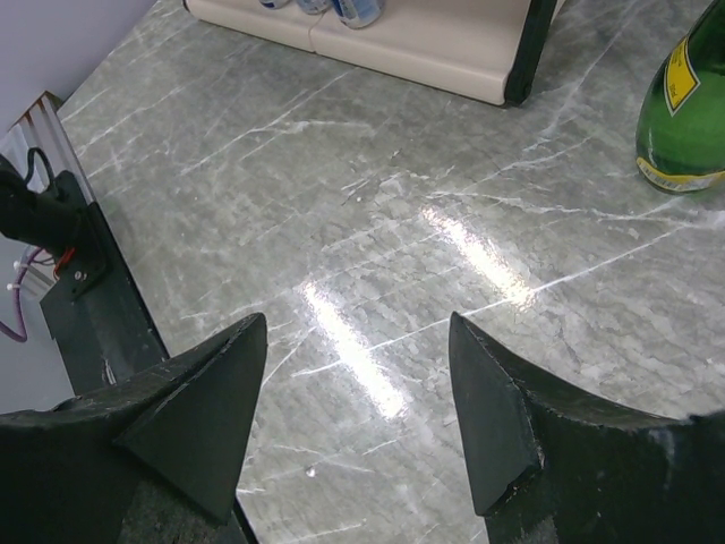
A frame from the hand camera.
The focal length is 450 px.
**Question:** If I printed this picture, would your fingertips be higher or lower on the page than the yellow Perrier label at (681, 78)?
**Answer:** Lower

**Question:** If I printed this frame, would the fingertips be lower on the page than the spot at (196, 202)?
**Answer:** Yes

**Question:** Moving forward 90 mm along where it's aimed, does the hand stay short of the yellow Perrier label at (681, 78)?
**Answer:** Yes

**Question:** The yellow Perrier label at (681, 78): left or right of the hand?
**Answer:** Right

